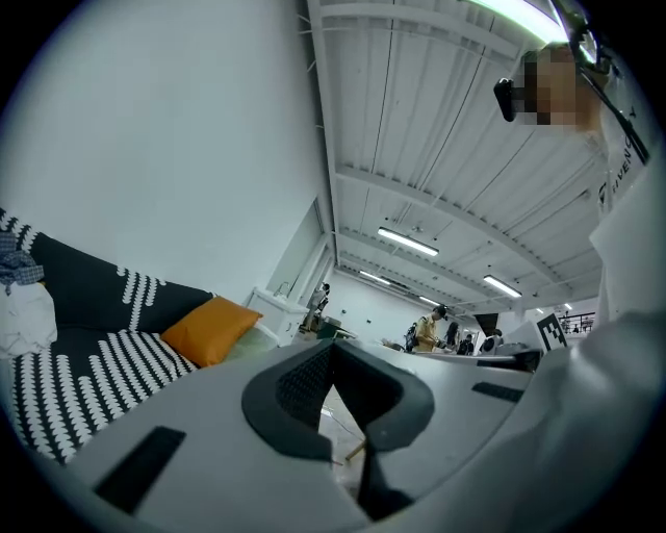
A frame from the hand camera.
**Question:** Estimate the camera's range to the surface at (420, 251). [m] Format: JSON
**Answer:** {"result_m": 3.29}

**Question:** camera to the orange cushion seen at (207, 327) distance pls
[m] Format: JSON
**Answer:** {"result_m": 0.67}

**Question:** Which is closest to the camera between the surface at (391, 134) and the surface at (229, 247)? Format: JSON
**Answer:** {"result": "surface at (229, 247)"}

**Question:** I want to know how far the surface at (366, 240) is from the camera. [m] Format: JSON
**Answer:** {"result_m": 3.75}

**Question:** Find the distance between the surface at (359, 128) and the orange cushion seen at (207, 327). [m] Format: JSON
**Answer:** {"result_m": 2.28}

